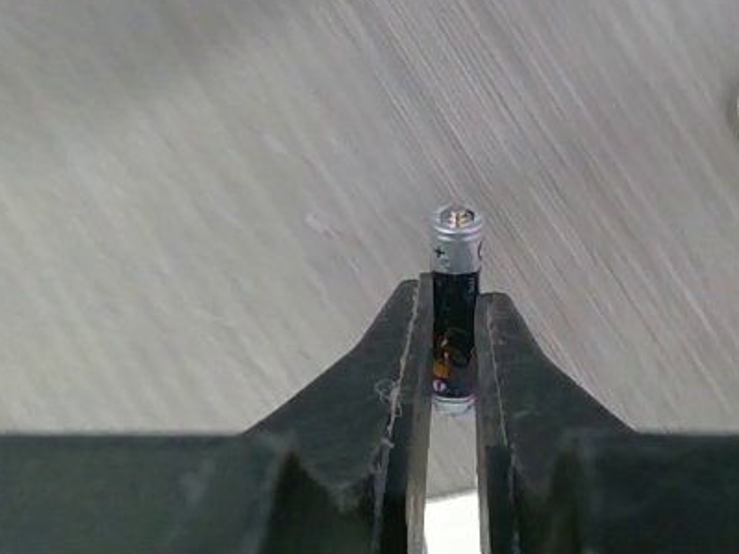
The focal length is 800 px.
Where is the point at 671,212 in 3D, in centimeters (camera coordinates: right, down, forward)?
(11.9, -2.5, 30.2)

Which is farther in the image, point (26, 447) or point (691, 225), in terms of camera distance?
point (691, 225)

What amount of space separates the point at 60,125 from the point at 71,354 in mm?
87

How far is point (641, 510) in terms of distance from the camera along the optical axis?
3.2cm

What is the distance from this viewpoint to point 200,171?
0.314m

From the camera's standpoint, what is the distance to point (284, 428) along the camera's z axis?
3.32 inches

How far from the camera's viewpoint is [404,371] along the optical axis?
0.101m

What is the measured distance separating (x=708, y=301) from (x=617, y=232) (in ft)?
0.147

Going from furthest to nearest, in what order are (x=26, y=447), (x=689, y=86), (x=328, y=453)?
(x=689, y=86), (x=328, y=453), (x=26, y=447)

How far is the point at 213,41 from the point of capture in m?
0.313

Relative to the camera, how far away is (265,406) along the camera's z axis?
31.3 cm

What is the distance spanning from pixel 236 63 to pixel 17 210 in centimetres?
9.9

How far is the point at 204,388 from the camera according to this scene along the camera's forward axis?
0.314 meters

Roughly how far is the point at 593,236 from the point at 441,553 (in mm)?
132

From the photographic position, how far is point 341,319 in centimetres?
31.1

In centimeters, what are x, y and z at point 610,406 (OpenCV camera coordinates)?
(9.3, 5.0, 30.4)

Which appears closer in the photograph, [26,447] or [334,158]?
[26,447]

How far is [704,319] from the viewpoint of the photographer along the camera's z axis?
0.302 metres

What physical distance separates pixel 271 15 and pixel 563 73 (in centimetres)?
11.7

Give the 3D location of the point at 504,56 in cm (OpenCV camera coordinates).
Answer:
(5.3, -8.7, 30.6)

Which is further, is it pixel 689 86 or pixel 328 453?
pixel 689 86

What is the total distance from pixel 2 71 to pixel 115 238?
78 millimetres

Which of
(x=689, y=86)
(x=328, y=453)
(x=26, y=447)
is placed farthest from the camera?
(x=689, y=86)
